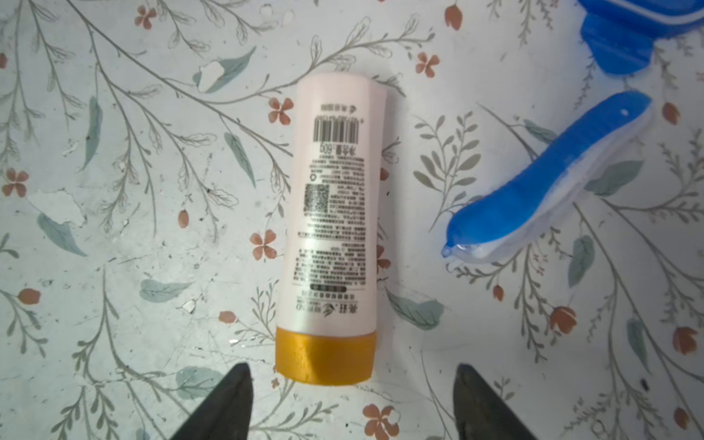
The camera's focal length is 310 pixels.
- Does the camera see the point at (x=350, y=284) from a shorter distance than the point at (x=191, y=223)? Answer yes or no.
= yes
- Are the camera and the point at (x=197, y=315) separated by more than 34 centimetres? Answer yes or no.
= no
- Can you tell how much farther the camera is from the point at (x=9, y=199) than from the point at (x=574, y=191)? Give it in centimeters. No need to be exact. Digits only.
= 2
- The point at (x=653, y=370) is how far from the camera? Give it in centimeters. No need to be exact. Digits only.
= 14
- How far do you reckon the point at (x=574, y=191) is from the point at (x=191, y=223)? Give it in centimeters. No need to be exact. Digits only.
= 18
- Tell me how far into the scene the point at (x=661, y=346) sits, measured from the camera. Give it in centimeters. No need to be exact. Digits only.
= 14
